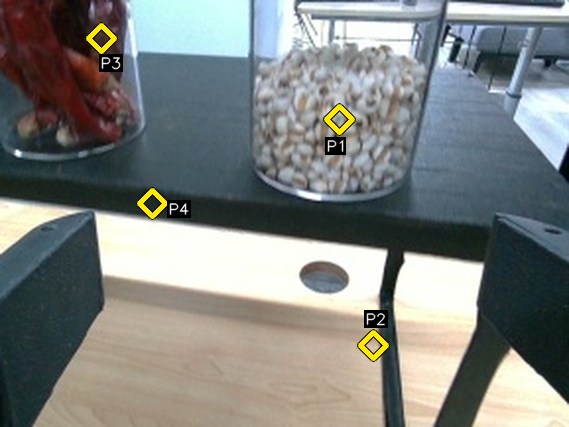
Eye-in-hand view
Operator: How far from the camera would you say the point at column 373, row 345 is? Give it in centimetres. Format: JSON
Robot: {"answer_cm": 34.1}
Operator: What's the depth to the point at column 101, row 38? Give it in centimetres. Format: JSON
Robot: {"answer_cm": 15.4}
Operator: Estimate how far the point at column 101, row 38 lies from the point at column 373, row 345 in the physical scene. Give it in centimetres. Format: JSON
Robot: {"answer_cm": 28.6}
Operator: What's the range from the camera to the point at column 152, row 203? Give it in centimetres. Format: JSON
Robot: {"answer_cm": 14.9}
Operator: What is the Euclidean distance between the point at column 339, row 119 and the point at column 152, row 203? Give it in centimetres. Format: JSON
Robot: {"answer_cm": 7.0}
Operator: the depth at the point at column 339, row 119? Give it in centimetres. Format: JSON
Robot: {"answer_cm": 13.3}
